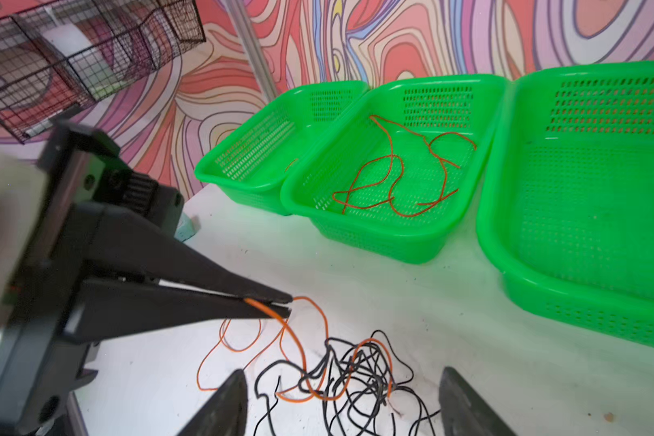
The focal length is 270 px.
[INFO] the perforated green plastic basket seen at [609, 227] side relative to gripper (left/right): right
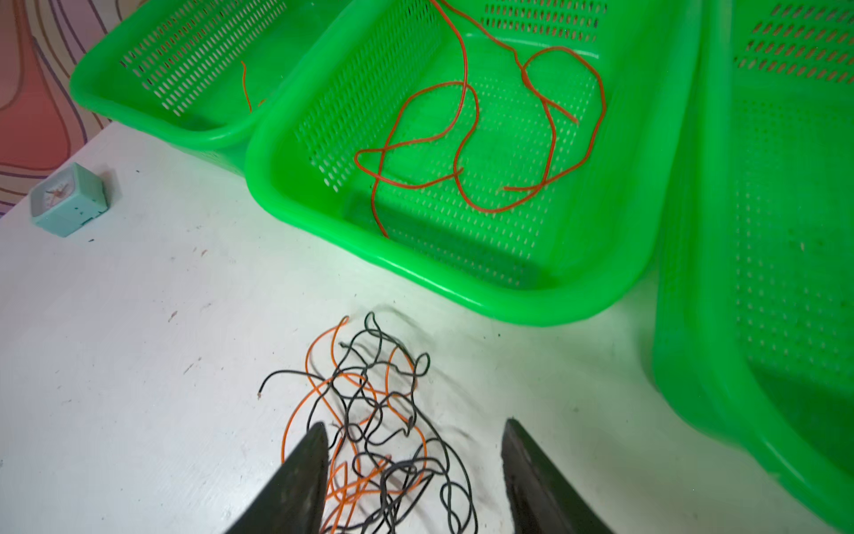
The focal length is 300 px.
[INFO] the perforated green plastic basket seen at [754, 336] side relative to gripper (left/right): right
